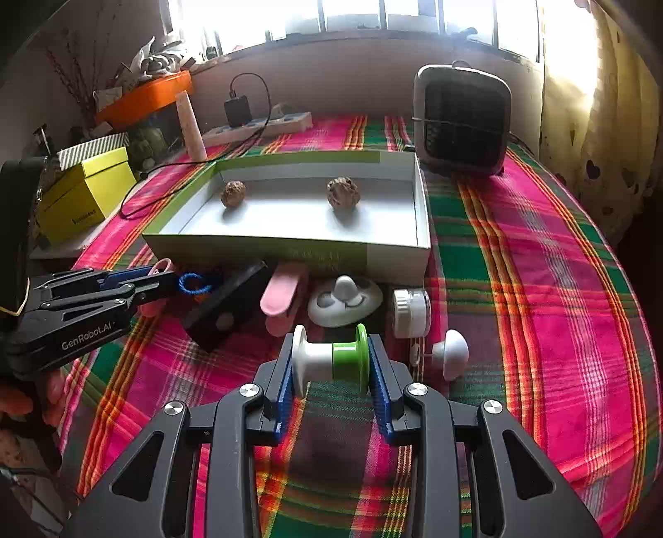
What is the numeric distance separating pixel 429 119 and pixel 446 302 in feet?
0.69

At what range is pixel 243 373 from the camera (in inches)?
5.36

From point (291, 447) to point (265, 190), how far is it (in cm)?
25.0

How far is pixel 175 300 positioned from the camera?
0.587 ft

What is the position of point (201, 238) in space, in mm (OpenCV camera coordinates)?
(-96, -29, 171)

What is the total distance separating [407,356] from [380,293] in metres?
0.04

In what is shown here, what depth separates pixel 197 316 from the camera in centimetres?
13.5

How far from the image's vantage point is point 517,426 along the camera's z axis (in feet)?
0.17

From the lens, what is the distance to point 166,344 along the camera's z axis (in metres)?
0.15

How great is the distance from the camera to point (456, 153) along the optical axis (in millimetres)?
243

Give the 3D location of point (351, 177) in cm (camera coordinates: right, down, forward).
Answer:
(2.3, -11.0, 26.3)

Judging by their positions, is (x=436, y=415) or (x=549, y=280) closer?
(x=436, y=415)

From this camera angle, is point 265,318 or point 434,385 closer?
point 434,385

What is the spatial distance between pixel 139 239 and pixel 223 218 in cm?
12.9

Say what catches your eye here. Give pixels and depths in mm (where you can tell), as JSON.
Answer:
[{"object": "white cap", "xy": [408, 312], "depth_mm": 124}, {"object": "blue cord", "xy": [195, 283]}, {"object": "lid", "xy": [332, 252], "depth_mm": 155}, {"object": "heater", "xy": [462, 120], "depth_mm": 212}, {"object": "white knob", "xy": [452, 351], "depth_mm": 110}, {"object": "white smiley disc", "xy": [344, 300], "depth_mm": 138}]

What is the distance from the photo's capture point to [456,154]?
0.24 meters

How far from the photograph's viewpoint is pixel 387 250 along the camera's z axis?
145 millimetres

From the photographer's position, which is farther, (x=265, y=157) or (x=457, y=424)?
(x=265, y=157)
